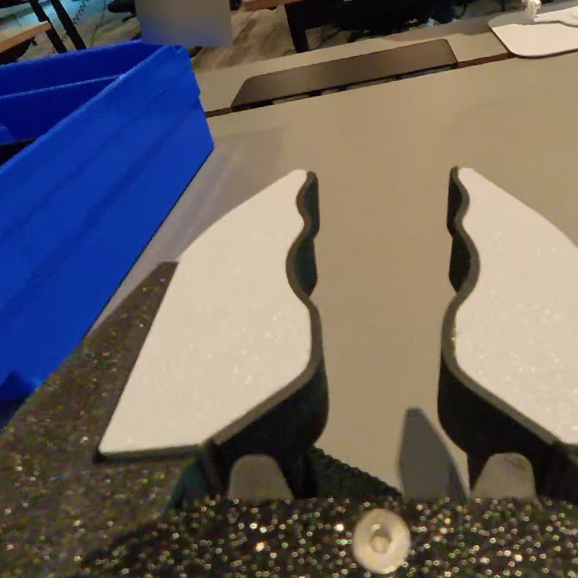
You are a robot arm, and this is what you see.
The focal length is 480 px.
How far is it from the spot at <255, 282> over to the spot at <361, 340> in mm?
About 149 mm.
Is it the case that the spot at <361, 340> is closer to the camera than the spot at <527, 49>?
yes
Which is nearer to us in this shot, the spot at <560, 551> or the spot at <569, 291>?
That would be the spot at <560, 551>.
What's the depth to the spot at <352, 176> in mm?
346 mm, roughly.
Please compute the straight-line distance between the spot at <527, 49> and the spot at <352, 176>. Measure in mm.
Looks like 262 mm.
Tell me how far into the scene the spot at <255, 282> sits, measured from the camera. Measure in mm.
Close to 93 mm.
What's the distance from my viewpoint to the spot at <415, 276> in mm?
Its depth is about 251 mm.
